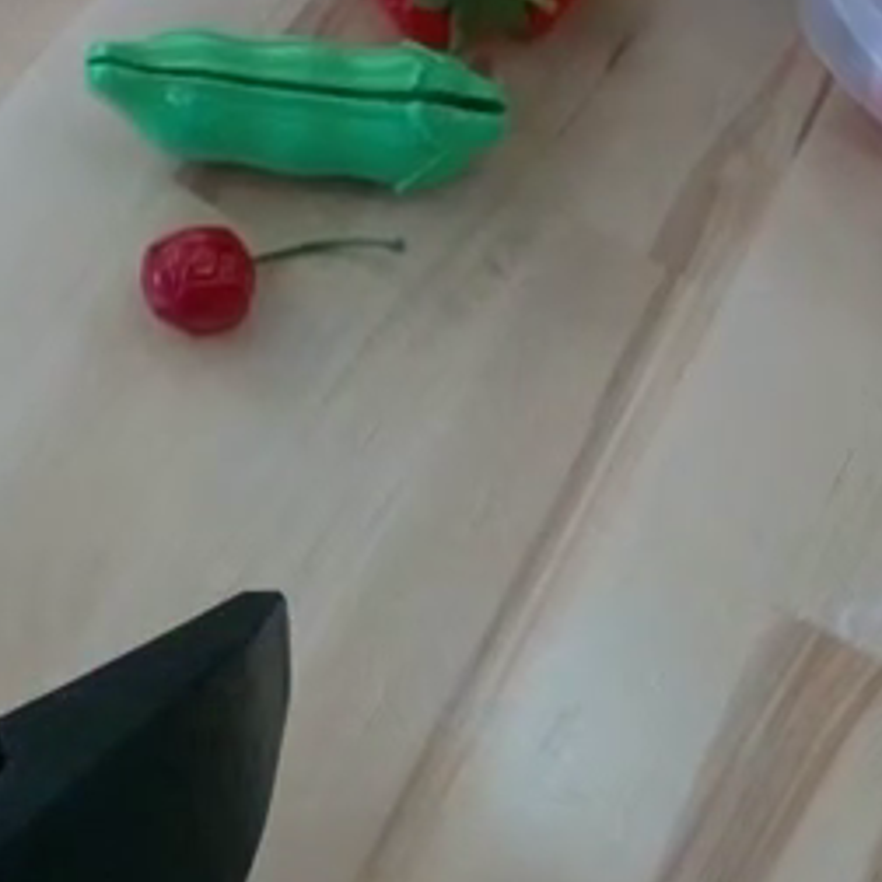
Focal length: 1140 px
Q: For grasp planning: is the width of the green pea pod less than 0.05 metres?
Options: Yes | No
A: Yes
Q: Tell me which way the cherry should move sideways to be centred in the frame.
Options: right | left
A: right
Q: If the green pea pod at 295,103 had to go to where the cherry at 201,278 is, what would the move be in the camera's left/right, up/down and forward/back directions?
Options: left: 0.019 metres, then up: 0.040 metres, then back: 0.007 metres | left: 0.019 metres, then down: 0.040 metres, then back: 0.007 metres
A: left: 0.019 metres, then down: 0.040 metres, then back: 0.007 metres
